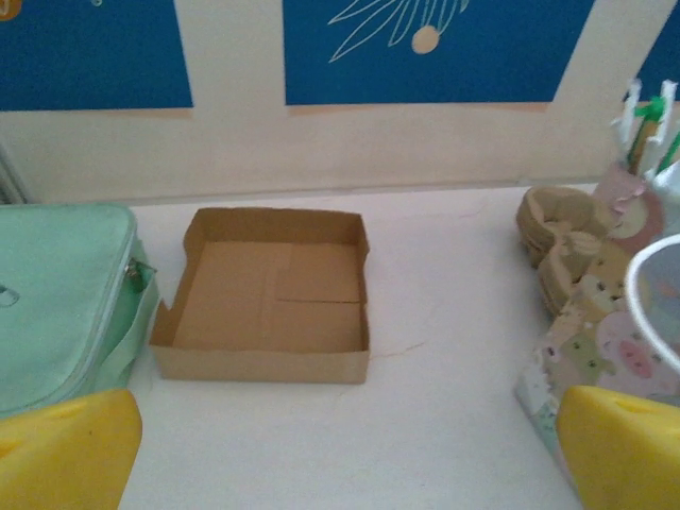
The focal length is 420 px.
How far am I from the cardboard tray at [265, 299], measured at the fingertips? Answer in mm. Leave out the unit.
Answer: 410
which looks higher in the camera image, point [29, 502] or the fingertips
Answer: The fingertips
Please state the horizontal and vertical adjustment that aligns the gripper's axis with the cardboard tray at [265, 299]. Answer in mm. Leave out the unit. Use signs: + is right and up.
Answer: (-93, -189)
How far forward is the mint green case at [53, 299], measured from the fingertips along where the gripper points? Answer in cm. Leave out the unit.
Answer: 24.8
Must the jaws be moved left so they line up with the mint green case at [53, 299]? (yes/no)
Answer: Yes
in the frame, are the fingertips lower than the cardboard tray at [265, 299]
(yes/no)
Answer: Yes
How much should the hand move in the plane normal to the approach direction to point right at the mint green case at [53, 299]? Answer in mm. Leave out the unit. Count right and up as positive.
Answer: (-263, -126)
